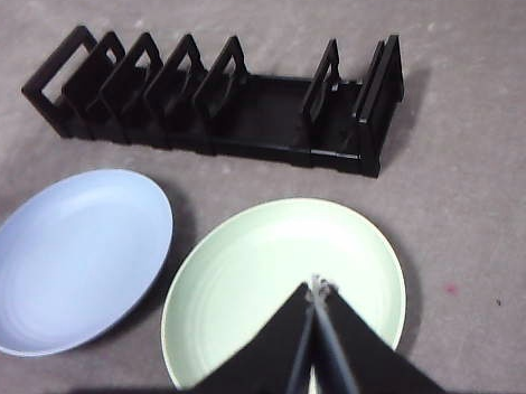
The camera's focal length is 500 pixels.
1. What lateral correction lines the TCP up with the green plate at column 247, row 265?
Looks like 6.5 centimetres left.
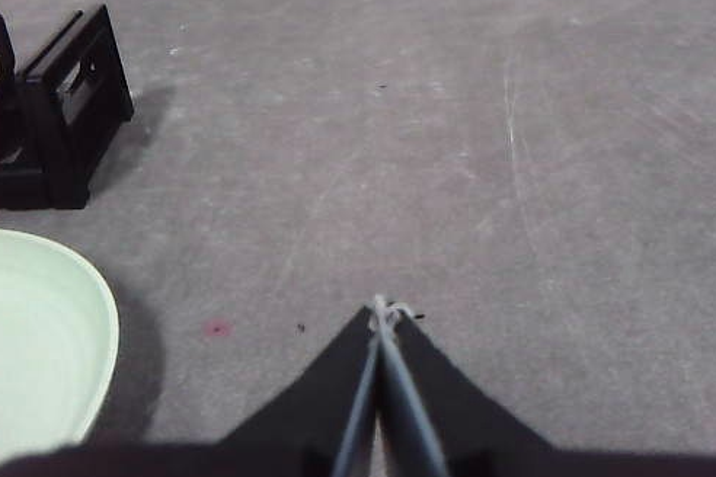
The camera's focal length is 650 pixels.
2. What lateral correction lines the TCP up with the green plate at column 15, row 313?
Looks like 16.6 centimetres left.
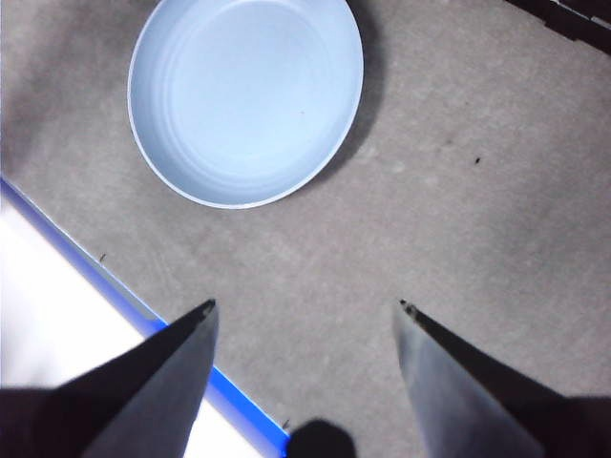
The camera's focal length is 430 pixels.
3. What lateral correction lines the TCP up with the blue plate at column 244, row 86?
Looks like 5.6 centimetres left.
